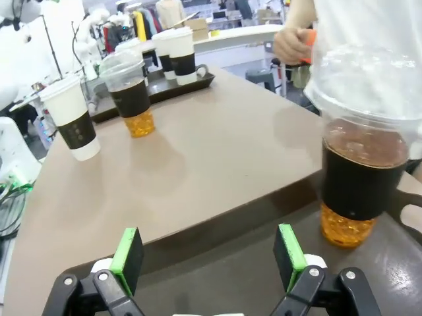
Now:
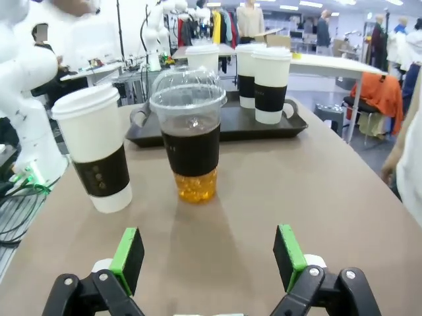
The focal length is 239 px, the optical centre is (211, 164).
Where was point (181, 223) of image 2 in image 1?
[135, 147]
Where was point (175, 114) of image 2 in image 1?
[116, 77]
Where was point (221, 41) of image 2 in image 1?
[148, 39]
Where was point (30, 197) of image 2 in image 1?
[18, 198]
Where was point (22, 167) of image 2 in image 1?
[6, 176]
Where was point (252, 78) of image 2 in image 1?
[168, 55]
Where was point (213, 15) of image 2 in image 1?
[134, 15]
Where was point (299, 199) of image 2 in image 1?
[210, 116]
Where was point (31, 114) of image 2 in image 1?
[7, 128]
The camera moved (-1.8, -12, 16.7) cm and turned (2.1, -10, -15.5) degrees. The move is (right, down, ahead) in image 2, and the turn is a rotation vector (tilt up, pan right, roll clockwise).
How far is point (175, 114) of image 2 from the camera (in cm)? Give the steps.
In image 1: (116, 77)
Lens distortion: too large to triangulate
Depth ≈ 24.1 cm
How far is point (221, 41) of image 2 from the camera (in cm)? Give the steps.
In image 1: (148, 39)
Lens distortion: too large to triangulate
Depth ≈ 351.3 cm
